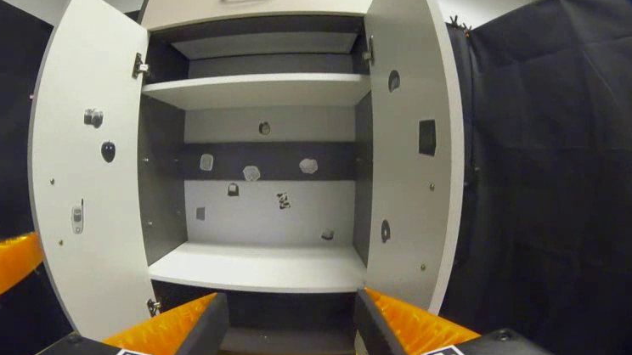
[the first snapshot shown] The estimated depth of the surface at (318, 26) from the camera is 0.52m.
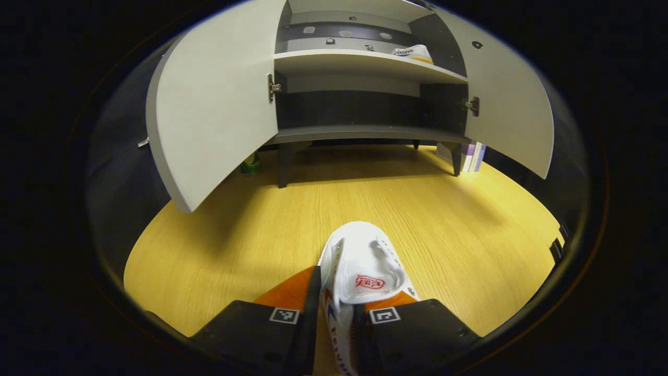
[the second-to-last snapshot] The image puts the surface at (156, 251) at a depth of 0.54m.
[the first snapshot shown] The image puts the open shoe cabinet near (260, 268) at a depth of 0.58m.
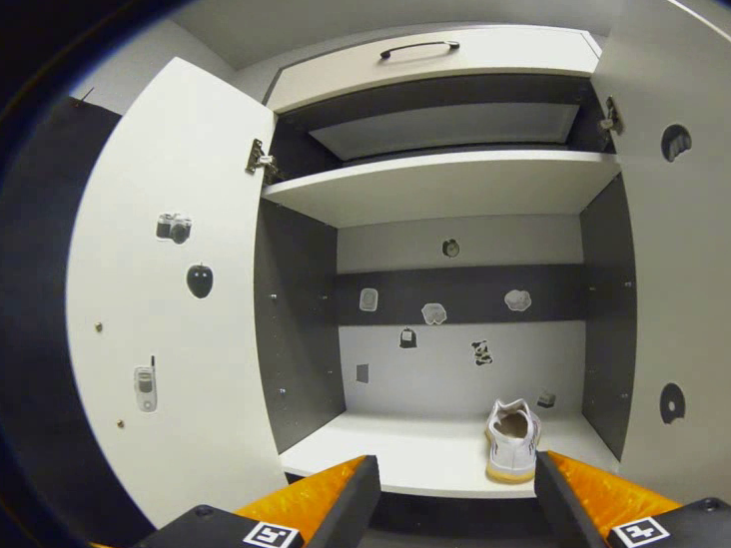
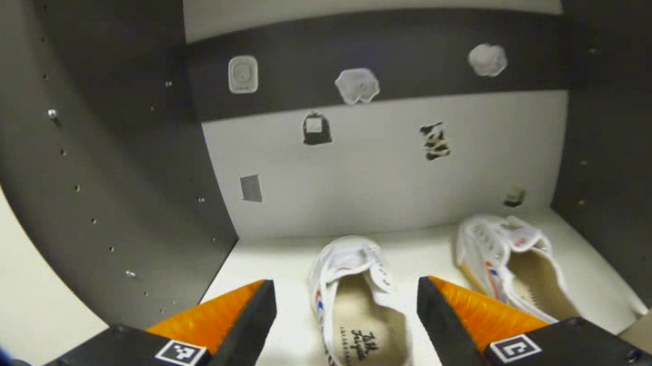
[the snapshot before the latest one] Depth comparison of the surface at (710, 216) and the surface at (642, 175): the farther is the surface at (642, 175).
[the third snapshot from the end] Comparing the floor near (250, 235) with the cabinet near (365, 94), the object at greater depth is the cabinet.
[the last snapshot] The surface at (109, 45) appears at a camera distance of 0.18m.
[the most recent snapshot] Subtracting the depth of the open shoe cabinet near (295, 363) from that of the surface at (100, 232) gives -0.04m.
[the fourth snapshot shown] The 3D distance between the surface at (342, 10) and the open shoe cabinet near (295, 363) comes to 0.40m.
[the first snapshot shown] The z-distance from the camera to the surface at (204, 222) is 0.76m.
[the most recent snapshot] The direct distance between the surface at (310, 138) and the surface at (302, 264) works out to 0.18m.
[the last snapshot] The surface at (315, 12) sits 0.26m from the camera.
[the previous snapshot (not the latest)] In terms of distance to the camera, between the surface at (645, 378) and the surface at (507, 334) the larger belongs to the surface at (507, 334).
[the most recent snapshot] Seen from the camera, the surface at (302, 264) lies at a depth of 0.36m.
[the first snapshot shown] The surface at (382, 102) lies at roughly 0.43m from the camera.
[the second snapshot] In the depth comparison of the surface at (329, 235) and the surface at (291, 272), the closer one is the surface at (291, 272).
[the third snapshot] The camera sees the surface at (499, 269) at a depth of 0.58m.
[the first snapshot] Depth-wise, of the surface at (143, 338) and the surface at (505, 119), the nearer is the surface at (143, 338).
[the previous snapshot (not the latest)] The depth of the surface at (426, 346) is 0.61m.
